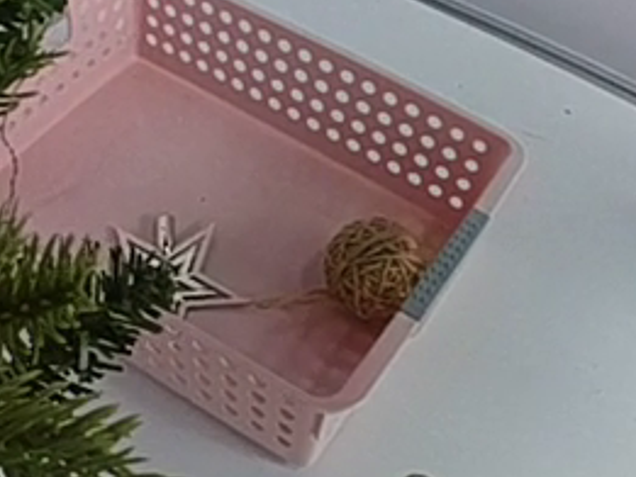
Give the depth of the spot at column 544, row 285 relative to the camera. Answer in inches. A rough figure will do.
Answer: Approx. 20 in.
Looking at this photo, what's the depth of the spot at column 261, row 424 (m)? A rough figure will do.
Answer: Approx. 0.39 m.
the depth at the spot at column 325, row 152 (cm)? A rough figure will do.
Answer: Approx. 53 cm.
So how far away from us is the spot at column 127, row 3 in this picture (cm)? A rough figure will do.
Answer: Approx. 54 cm.
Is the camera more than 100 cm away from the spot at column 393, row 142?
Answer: No.
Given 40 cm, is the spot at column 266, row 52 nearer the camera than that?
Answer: No.
